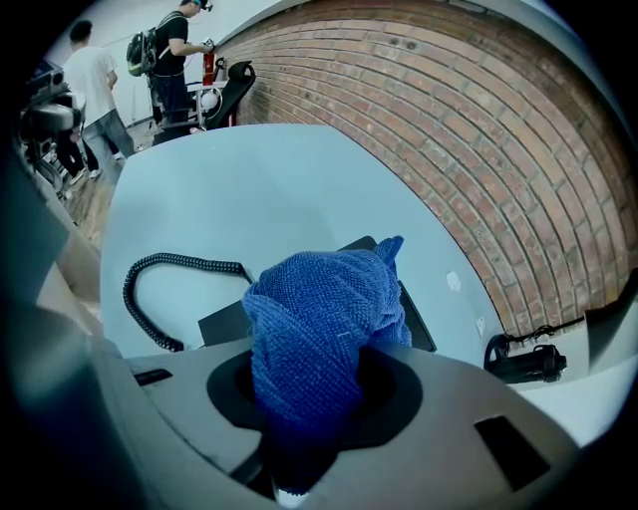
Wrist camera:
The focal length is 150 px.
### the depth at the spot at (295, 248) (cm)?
22.5 cm

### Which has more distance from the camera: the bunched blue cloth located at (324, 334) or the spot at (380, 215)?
The spot at (380, 215)

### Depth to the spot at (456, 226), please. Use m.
0.391 m

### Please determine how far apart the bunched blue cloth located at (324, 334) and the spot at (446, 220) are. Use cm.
56.2 cm

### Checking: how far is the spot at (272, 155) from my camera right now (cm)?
32.9 cm

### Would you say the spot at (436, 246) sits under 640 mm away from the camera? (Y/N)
Y

